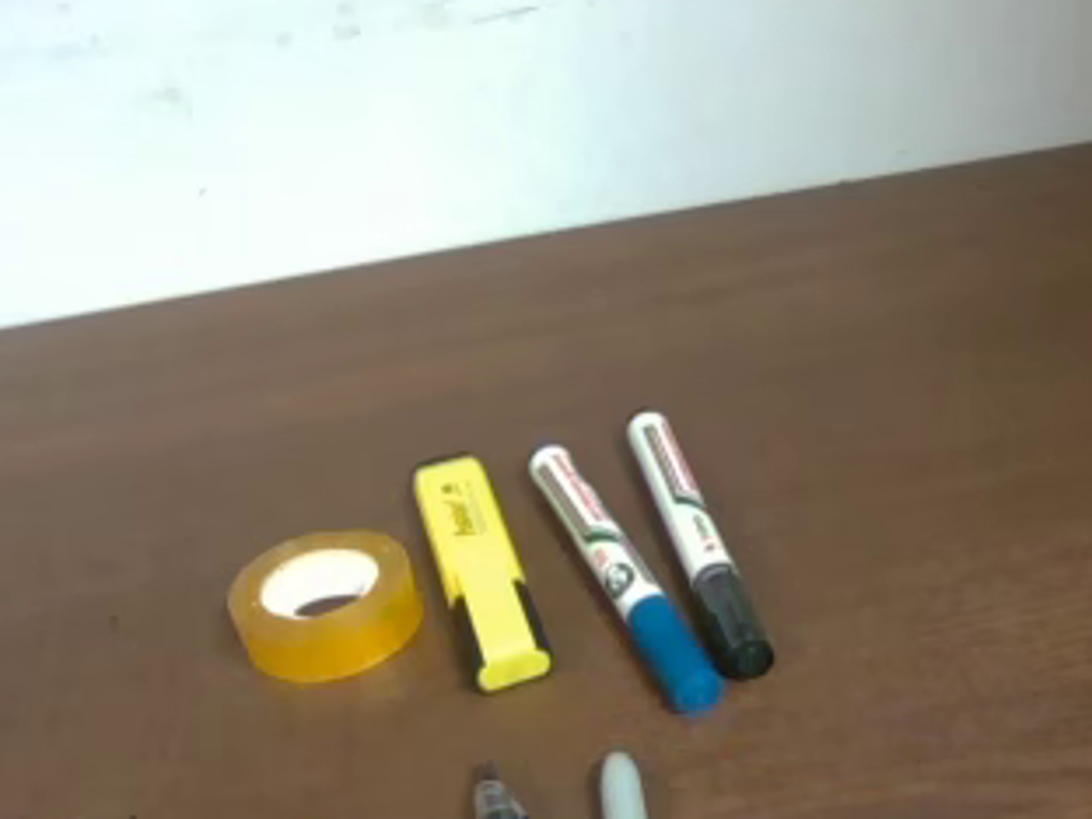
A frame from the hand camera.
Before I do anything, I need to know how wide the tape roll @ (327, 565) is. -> 6 centimetres
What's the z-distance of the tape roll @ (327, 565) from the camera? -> 37 centimetres
